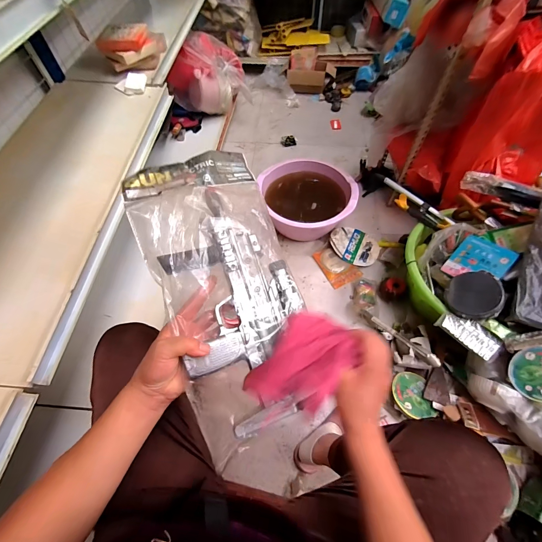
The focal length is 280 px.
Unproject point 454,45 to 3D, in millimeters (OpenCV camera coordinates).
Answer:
(521, -641, 799)

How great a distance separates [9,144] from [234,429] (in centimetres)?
94.7

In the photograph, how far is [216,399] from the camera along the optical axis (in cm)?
35.9

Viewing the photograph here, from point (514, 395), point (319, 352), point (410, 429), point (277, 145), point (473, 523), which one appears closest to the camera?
point (319, 352)

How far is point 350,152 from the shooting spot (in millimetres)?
1483

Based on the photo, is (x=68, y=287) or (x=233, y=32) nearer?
(x=68, y=287)

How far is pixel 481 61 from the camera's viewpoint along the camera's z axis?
0.713 metres

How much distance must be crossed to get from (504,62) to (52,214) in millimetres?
1176

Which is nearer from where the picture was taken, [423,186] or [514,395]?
[514,395]

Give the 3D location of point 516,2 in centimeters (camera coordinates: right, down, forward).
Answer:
(56.6, -62.0, 65.0)

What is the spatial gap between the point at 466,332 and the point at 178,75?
1.581 meters

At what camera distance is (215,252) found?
38.4 cm

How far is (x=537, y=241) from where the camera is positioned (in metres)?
0.735

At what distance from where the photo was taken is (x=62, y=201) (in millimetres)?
684

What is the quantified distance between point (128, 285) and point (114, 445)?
28.11 inches

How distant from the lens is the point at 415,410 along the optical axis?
2.640 feet

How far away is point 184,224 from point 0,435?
42.0 centimetres

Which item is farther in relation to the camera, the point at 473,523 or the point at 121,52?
the point at 121,52

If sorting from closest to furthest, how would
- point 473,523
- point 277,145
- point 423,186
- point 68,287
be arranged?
point 473,523, point 68,287, point 423,186, point 277,145

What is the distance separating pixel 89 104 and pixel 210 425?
0.990 m

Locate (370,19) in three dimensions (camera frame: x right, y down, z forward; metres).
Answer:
(0.584, -1.472, 1.650)

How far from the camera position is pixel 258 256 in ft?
1.322

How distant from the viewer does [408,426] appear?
18.99 inches
